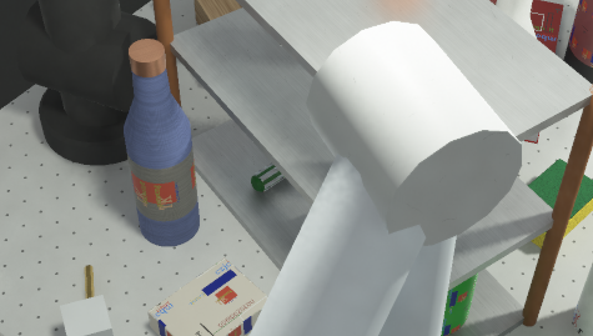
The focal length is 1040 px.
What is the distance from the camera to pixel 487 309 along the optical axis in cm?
98.3

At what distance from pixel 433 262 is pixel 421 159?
0.350 ft

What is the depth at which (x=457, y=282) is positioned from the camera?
83.1cm

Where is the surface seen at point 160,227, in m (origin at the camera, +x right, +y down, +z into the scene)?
(-0.132, 0.058, 1.024)

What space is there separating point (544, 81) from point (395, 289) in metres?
0.33

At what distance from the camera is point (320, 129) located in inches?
20.23

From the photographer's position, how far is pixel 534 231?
2.819 feet

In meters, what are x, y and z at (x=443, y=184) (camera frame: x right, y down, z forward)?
(0.067, 0.007, 0.470)

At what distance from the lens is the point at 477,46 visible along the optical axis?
79.3cm

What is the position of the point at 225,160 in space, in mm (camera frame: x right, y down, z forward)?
(-75, -8, 1111)

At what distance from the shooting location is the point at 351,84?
0.49 meters

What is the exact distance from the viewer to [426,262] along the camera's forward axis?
0.54 meters

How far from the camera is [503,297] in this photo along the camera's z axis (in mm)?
992

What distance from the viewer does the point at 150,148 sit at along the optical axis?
94.2 cm

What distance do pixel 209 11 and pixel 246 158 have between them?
8.30 inches
